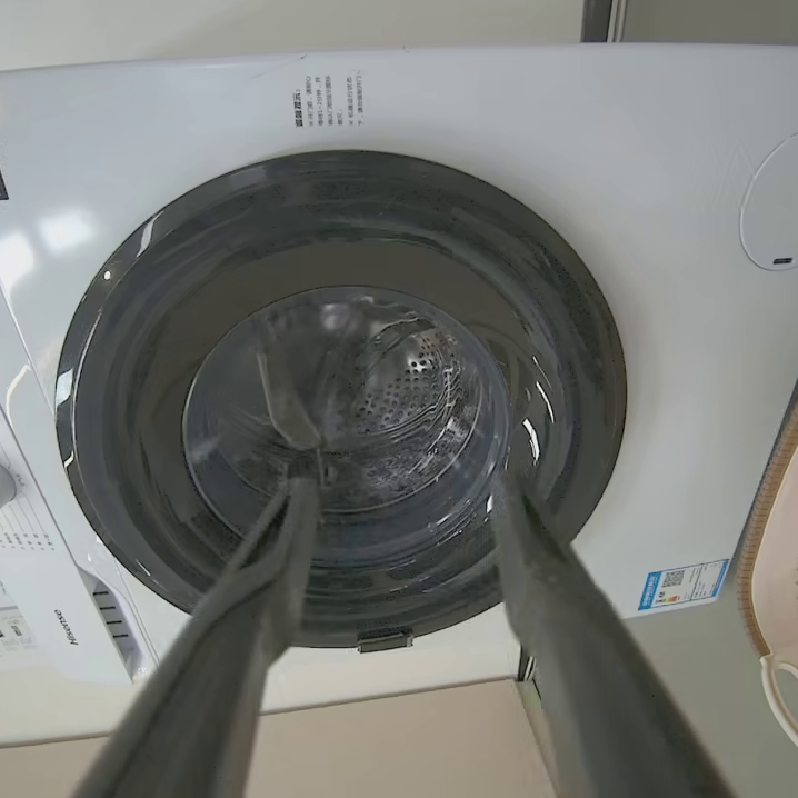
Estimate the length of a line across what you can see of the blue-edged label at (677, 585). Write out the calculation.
Real size ≈ 10.0 cm
Endpoints: (643, 592), (723, 578)
Apparent size = sqrt((723 - 643)^2 + (592 - 578)^2) = 81 px
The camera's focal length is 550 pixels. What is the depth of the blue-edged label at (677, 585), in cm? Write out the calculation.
Depth = focal length * real size / apparent size = 550 * 10.0 / 81 = 67.9 cm
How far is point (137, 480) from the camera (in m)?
0.464
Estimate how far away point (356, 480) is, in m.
0.561
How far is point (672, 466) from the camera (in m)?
0.542
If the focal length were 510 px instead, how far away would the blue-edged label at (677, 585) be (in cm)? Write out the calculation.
Depth = focal length * real size / apparent size = 510 * 10.0 / 81 = 63.0 cm
